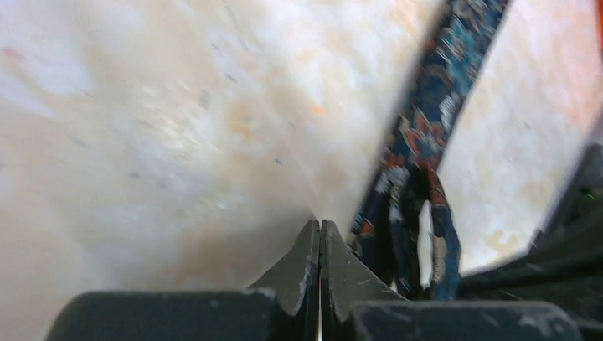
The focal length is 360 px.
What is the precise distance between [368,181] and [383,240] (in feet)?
0.100

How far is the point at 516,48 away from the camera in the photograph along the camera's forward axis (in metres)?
0.284

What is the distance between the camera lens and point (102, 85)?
0.109 meters

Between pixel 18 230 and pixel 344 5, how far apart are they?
151 mm

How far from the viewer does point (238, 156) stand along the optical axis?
13.4 cm

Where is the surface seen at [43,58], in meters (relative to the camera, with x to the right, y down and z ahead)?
(-0.069, -0.030, 0.101)

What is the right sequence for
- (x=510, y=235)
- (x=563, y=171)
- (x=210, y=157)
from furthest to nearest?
(x=563, y=171)
(x=510, y=235)
(x=210, y=157)

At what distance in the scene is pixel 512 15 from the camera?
0.280 metres

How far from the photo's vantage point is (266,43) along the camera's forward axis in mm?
143

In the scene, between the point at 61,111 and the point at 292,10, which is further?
the point at 292,10

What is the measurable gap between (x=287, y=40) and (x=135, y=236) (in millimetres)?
94

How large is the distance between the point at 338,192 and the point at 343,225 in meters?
0.016

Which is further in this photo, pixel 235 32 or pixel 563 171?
pixel 563 171

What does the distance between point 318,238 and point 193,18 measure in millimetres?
86

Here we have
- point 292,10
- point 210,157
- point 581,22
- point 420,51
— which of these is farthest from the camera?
point 581,22

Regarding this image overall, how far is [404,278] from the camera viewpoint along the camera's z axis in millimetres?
151

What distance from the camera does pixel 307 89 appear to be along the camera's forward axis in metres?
0.155

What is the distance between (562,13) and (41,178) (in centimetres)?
44.6

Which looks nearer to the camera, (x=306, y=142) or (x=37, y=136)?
(x=37, y=136)

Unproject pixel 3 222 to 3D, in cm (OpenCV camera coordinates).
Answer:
(-7.6, 1.3, 9.5)

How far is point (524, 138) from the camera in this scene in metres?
0.289

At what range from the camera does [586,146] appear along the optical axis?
0.392 meters

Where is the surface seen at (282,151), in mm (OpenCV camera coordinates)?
(-7, -8, 146)
